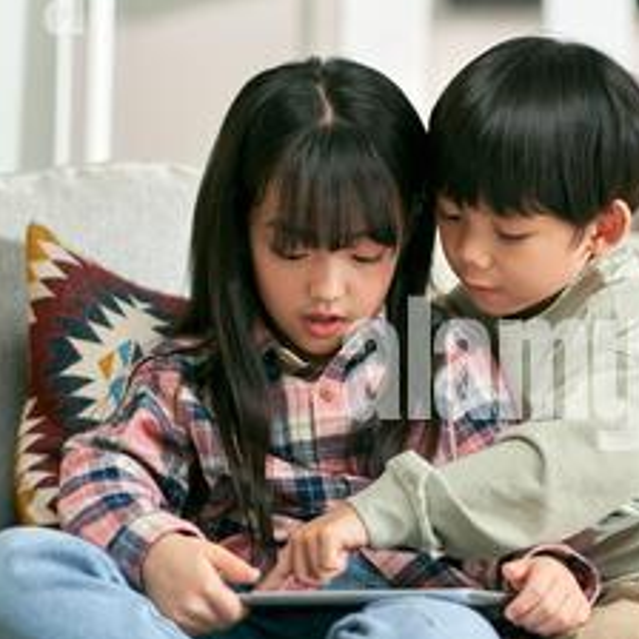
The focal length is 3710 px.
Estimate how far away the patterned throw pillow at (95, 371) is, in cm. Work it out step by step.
Edge pixels: (142, 284), (19, 522)
True span ~ 20.0 cm
Span in pixels = sqrt((142 - 19)**2 + (522 - 284)**2) = 268 px
Distance = focal length * true span / span in pixels = 3710 * 20.0 / 268 = 276.9 cm
